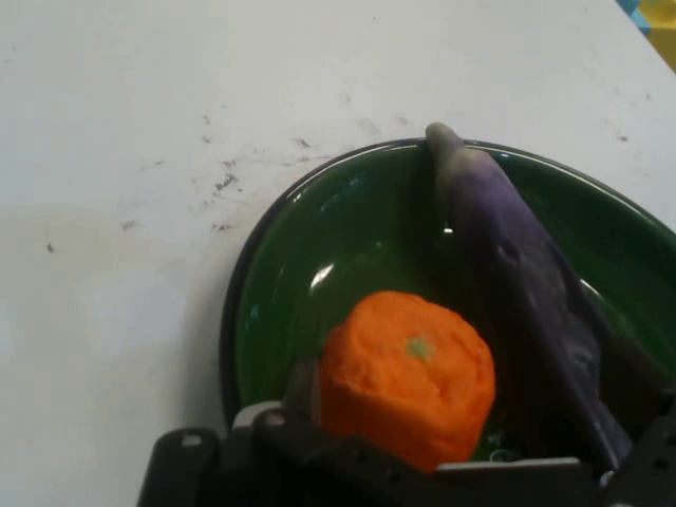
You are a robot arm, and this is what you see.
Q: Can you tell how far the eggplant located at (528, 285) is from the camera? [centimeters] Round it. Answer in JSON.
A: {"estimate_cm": 24}
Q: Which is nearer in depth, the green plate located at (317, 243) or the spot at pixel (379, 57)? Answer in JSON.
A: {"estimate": "green plate located at (317, 243)"}
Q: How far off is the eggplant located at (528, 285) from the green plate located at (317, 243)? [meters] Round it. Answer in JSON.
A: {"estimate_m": 0.09}
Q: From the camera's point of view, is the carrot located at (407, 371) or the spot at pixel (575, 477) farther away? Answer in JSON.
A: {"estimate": "carrot located at (407, 371)"}
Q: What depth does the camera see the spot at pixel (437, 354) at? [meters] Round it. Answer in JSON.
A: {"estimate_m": 0.20}
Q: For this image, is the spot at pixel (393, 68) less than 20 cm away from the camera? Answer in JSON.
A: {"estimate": false}
